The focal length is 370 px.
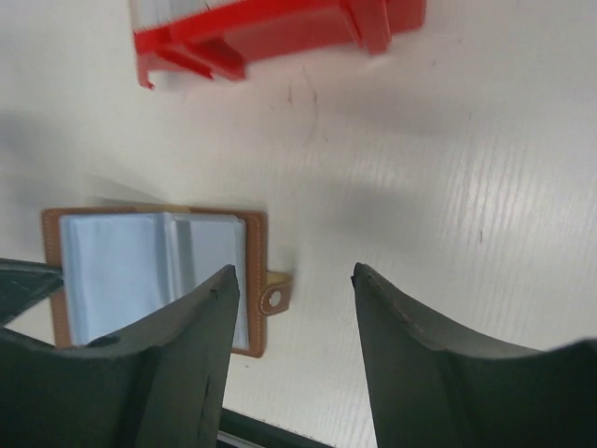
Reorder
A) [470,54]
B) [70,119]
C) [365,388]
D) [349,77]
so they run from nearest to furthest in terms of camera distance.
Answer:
[470,54], [349,77], [365,388], [70,119]

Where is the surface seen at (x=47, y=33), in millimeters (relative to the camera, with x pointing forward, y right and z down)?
(278, -194, -151)

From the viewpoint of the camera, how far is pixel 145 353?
0.206 feet

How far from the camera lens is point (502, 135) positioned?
19.6cm

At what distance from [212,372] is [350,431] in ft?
0.61

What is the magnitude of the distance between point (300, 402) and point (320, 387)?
2.0cm

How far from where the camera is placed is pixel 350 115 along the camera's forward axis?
0.22 metres

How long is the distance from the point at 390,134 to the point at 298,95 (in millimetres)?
62

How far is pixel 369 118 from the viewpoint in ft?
0.71

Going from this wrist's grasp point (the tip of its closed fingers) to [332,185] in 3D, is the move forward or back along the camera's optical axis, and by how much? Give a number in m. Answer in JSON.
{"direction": "forward", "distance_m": 0.079}

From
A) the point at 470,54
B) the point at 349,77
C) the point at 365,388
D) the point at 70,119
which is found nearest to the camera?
the point at 470,54

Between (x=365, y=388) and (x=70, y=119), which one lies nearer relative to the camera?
(x=365, y=388)

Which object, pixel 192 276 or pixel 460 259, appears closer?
pixel 460 259

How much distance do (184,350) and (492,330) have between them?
19.5 centimetres

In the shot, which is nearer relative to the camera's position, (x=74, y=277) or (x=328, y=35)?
(x=328, y=35)

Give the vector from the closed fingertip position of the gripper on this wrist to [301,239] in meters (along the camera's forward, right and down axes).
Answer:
(0.091, 0.003, -0.011)

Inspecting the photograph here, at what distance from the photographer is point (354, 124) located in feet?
0.72

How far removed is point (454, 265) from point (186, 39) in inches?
7.43

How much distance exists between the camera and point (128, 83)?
10.34 inches

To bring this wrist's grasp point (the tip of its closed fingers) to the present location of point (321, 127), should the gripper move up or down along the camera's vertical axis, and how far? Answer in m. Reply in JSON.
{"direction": "up", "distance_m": 0.080}

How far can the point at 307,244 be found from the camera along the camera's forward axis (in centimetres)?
23.9

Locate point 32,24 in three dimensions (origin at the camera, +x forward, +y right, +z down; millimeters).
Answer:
(280, -207, -158)

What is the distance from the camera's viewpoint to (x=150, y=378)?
6.1cm

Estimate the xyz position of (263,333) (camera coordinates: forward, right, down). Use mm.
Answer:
(254, -25, 73)

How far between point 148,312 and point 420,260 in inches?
7.55

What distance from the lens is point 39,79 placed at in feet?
0.94

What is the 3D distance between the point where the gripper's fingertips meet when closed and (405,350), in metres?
0.07
